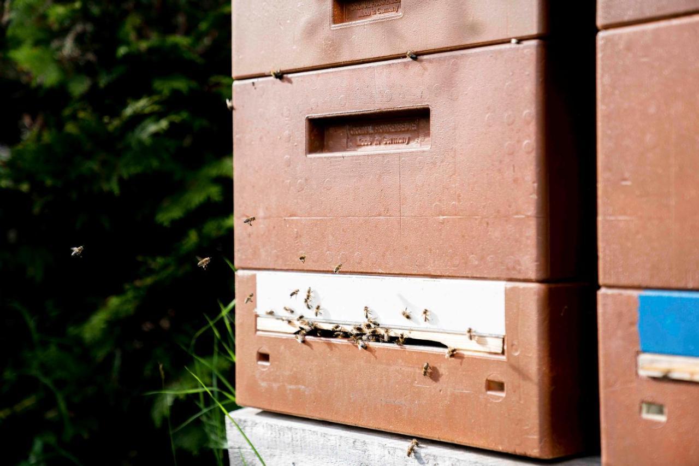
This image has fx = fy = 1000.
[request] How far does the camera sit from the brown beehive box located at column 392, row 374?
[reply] about 1123 millimeters
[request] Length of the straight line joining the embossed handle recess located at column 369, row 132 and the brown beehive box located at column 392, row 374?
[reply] about 278 millimeters
